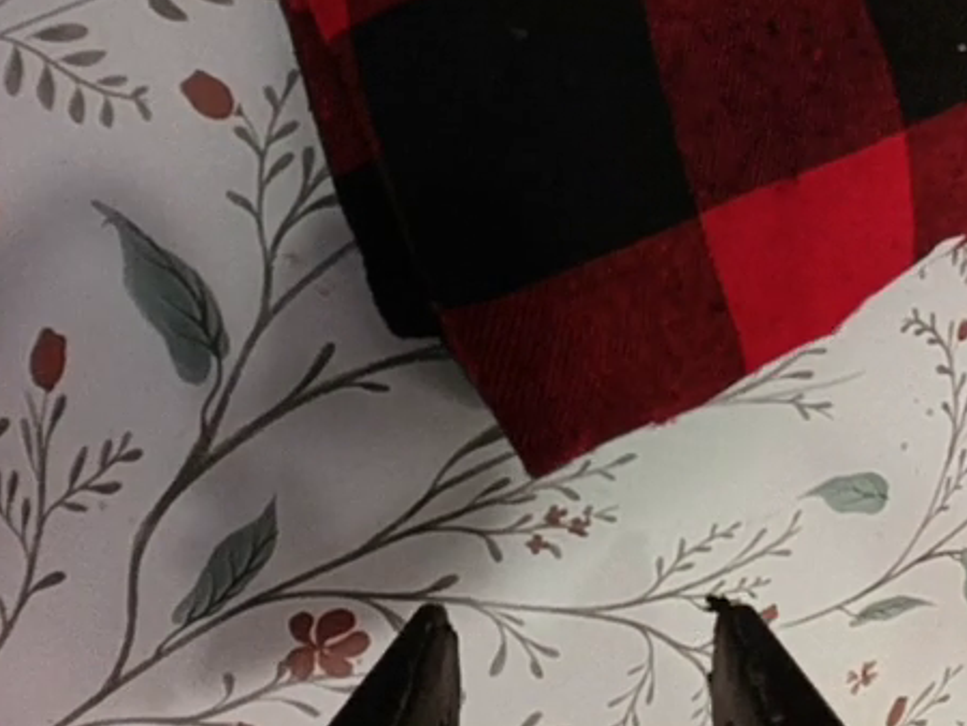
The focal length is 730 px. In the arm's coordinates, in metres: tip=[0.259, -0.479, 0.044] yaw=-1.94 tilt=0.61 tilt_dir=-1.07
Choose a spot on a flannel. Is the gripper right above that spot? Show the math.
Flannel: pixel (673, 44)
Spot straight below the gripper: (512, 557)
Offset right in the image ≈ 0.010 m
Offset up in the image ≈ 0.081 m
Image right, in the arm's axes = (cos(yaw), sin(yaw)) = (cos(-1.94), sin(-1.94)) = (-0.361, -0.933)
Image up, in the arm's axes = (-sin(yaw), cos(yaw)) = (0.933, -0.361)
Move = offset right * image right + offset up * image up = 0.010 * (-0.361, -0.933) + 0.081 * (0.933, -0.361) = (0.072, -0.039) m
Target = tip + move = (0.259, -0.479) + (0.072, -0.039) = (0.331, -0.518) m
Distance to move = sqrt(0.072^2 + (-0.039)^2) = 0.082 m
Lined up (within 0.02 m)? 0.082 >= 0.02, so no
